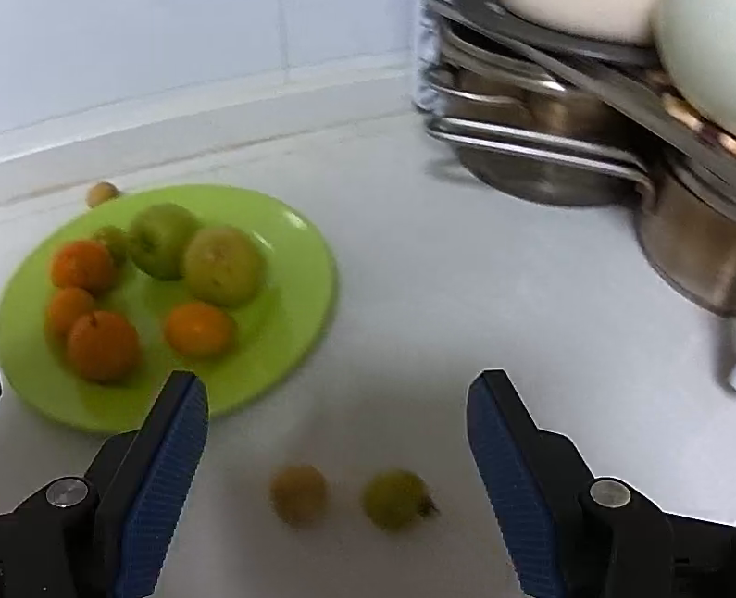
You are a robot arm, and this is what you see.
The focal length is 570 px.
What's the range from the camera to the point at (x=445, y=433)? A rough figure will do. 28 centimetres
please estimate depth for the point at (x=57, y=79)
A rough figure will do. 40 centimetres
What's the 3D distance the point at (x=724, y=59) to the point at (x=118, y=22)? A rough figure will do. 43 centimetres
